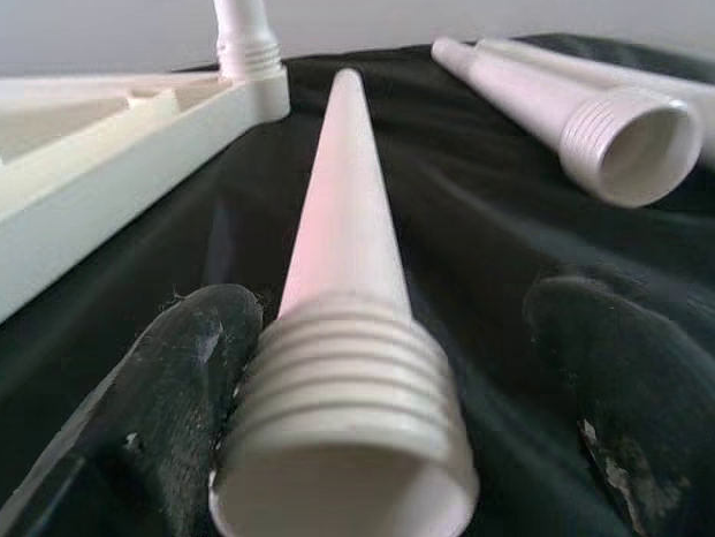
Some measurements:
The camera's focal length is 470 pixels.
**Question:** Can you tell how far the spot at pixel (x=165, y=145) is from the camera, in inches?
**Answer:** 11 in

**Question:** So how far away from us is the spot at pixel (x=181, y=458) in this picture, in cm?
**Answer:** 6 cm

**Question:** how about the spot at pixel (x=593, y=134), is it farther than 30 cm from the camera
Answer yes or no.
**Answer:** no

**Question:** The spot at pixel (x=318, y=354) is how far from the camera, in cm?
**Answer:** 8 cm

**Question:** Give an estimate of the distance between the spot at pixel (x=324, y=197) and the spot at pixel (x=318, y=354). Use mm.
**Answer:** 84 mm

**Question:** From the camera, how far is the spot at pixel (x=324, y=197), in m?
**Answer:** 0.16 m

